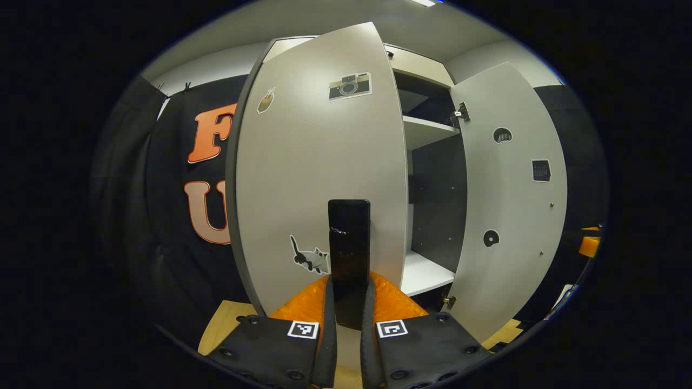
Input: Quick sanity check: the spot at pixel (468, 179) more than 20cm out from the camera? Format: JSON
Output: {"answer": true}
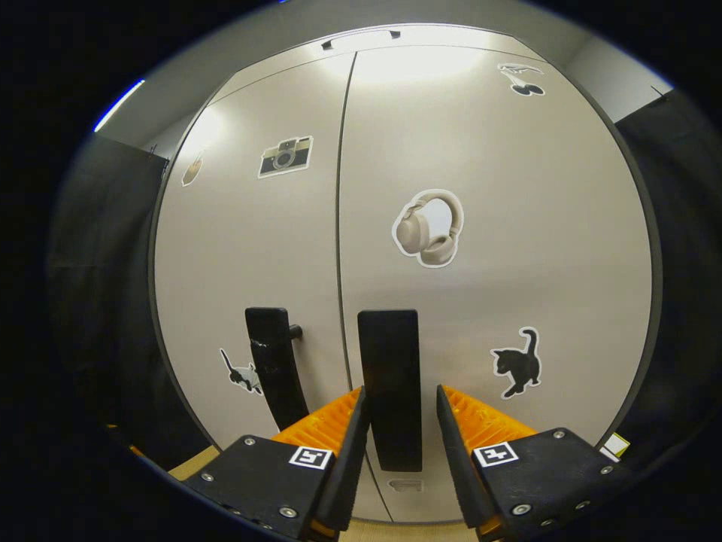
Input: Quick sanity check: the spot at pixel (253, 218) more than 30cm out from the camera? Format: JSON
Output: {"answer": false}
